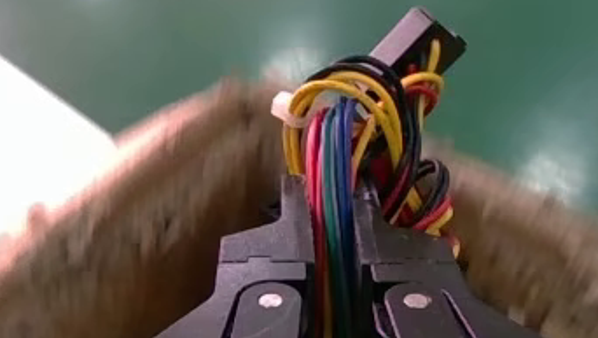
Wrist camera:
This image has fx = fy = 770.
From this vantage point, how far off is the spot at x=125, y=295? About 203 mm
How far is the spot at x=555, y=11 from where the picture was taken? About 653 mm
how far away is the spot at x=583, y=132 from the camera in this shot About 557 mm
Let me check the distance from the spot at x=125, y=295 to the spot at x=49, y=79. About 482 mm
The spot at x=81, y=212 and the spot at x=49, y=79: which is further from the camera? The spot at x=49, y=79
Check whether the distance from the camera to the spot at x=67, y=88 is below 400 mm. Write 1 for yes and 0 for no. 0
